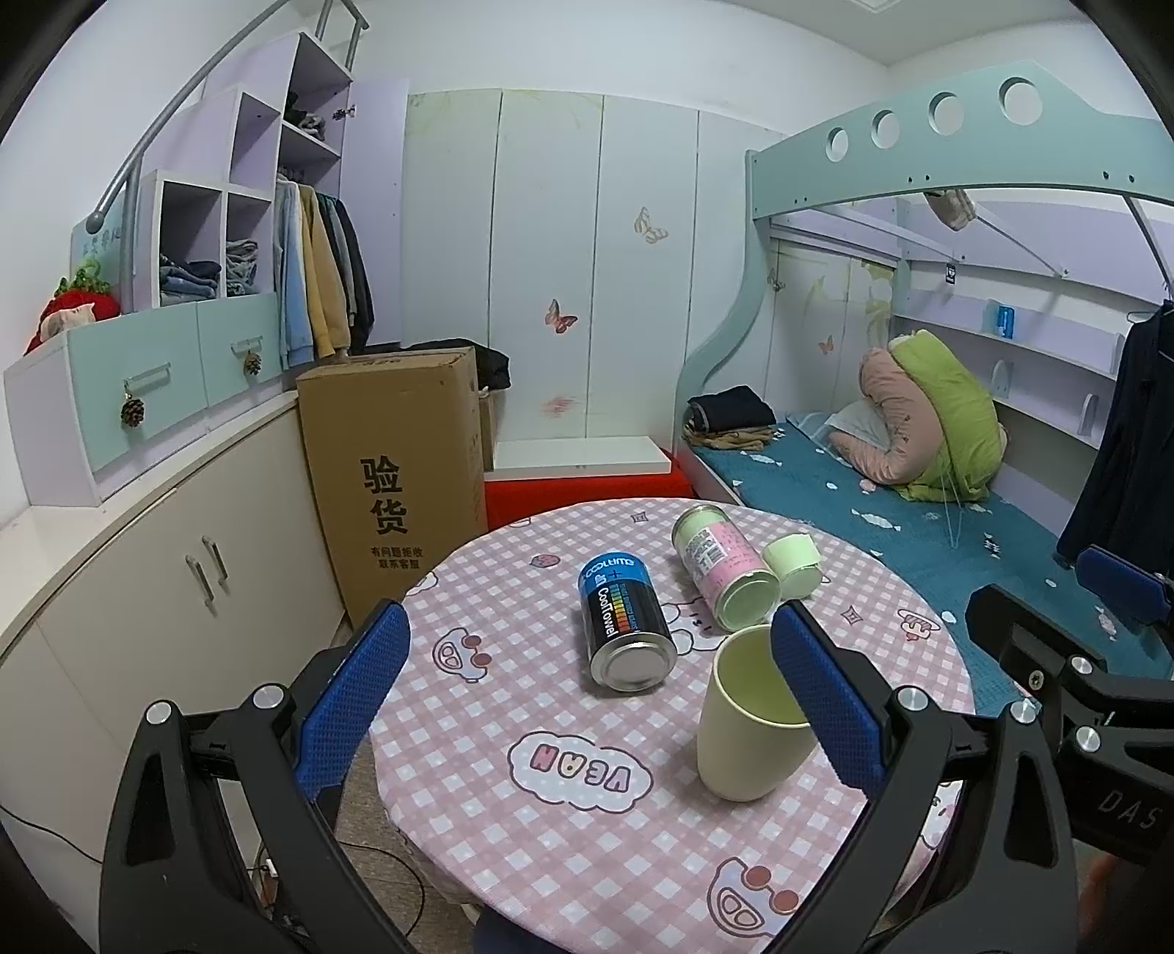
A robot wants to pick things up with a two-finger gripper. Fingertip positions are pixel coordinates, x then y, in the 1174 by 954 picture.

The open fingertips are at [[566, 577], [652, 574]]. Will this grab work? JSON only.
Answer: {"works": false, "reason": "slips"}

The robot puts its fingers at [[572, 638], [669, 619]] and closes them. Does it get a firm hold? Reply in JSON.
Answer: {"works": true}

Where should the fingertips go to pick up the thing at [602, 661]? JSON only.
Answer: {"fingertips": [[571, 622], [667, 615]]}

